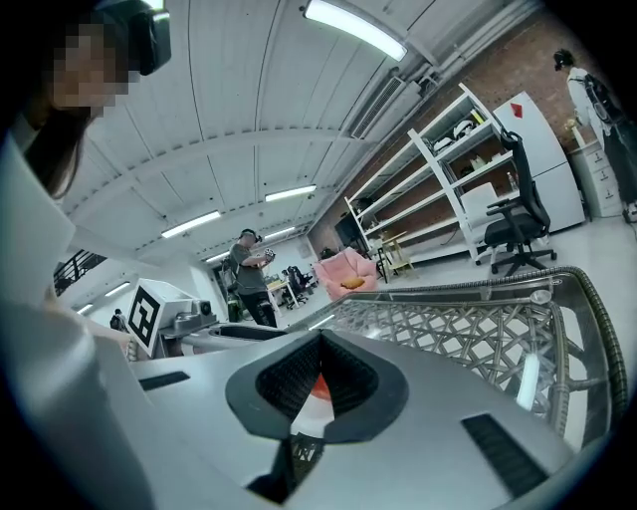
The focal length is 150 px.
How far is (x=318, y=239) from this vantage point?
5544 mm

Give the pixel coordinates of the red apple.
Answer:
(319, 388)

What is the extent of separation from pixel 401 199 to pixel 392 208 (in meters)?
0.32

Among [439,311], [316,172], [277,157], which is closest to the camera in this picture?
[439,311]

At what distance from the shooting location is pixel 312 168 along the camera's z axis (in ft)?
10.79

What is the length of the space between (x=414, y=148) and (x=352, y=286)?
7.901 ft

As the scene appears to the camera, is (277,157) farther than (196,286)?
No

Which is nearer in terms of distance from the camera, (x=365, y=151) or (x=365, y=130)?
(x=365, y=130)

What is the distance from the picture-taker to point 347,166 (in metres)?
3.72

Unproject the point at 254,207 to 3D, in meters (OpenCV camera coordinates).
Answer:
(-1.731, -1.241, 3.615)

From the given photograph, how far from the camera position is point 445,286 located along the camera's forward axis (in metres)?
0.26

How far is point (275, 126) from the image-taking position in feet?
5.87

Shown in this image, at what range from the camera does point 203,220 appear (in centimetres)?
242.8

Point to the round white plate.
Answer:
(312, 413)

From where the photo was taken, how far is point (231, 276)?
1.56m

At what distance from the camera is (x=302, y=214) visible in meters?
5.40

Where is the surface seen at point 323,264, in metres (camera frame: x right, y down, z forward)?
(0.039, 0.127, 2.157)

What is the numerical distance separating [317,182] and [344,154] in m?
1.10

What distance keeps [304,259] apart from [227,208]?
306.1cm
